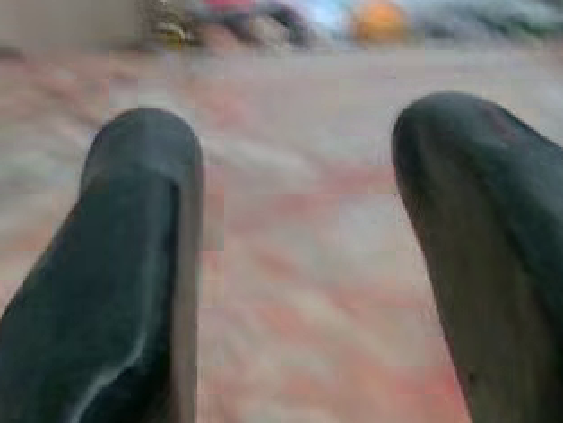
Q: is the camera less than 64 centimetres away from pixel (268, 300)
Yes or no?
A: yes
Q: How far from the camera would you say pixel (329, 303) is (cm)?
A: around 34.0 centimetres
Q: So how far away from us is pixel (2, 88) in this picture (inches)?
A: around 31.0 inches
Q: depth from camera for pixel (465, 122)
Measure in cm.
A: around 9.0 centimetres
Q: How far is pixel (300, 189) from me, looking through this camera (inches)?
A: around 18.1 inches
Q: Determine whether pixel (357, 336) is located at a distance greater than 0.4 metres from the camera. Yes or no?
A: no
